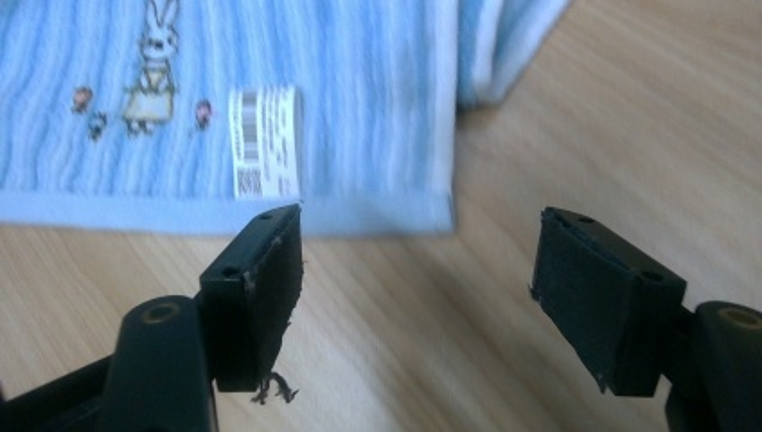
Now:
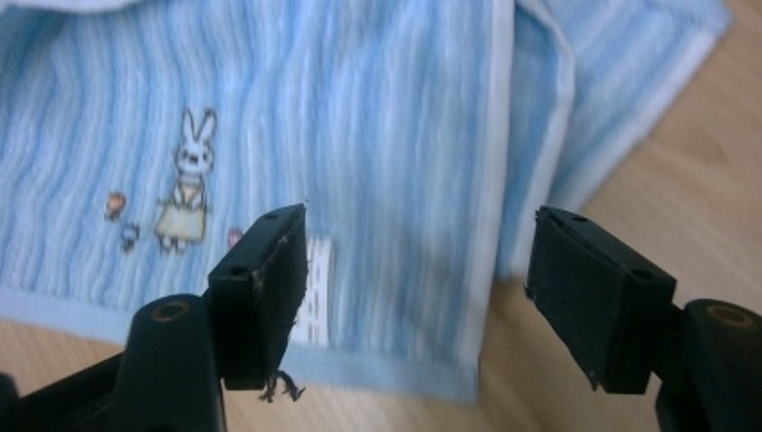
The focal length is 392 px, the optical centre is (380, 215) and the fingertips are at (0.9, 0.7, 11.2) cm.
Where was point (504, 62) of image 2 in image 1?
out of view
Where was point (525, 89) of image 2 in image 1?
out of view
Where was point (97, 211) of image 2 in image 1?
[64, 106]
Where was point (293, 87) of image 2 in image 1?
out of view
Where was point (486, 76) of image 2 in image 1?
out of view
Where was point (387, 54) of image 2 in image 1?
out of view
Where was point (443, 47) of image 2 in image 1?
out of view
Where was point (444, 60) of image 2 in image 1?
out of view
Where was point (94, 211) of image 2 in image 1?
[61, 106]
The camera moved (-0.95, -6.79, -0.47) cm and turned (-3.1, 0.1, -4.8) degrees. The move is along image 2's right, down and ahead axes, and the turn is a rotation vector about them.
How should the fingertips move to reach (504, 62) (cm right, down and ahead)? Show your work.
In image 1: out of view, so can't triangulate
Depth by eye ≈ 14.6 cm
Right of the camera = (x - centre x) × depth / focal length = (504 - 380) × 14.6 / 392 = 4.6 cm
Down from the camera = (y - centre y) × depth / focal length = (62 - 215) × 14.6 / 392 = -5.7 cm
From the fingertips = (right, down, depth) - fingertips = (4.6, -5.7, 14.6) - (0.9, 0.7, 11.2) = (3.7, -6.4, 3.4) cm
Between the fingers? no
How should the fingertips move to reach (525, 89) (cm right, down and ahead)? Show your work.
In image 1: out of view, so can't triangulate
Depth by eye ≈ 15.5 cm
Right of the camera = (x - centre x) × depth / focal length = (525 - 380) × 15.5 / 392 = 5.7 cm
Down from the camera = (y - centre y) × depth / focal length = (89 - 215) × 15.5 / 392 = -5.0 cm
From the fingertips = (right, down, depth) - fingertips = (5.7, -5.0, 15.5) - (0.9, 0.7, 11.2) = (4.8, -5.7, 4.3) cm
Between the fingers? no
